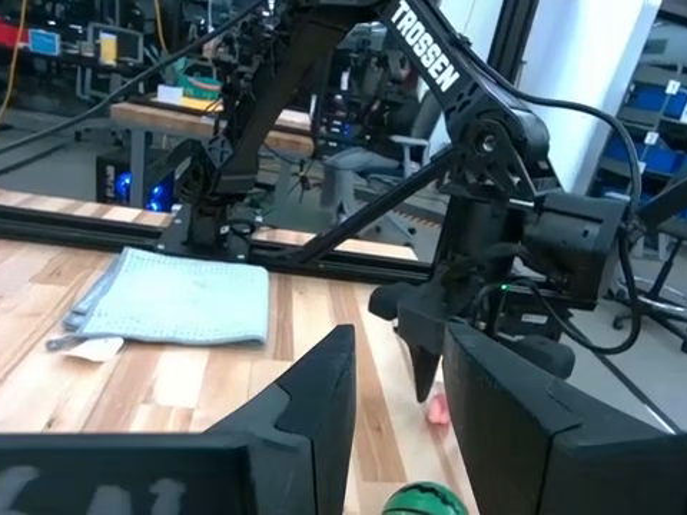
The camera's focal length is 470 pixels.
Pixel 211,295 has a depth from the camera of 58.0 centimeters.
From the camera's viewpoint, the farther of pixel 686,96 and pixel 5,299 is pixel 686,96.
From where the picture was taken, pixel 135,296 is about 54.2 centimeters away.
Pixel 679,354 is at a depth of 281.6 centimeters.
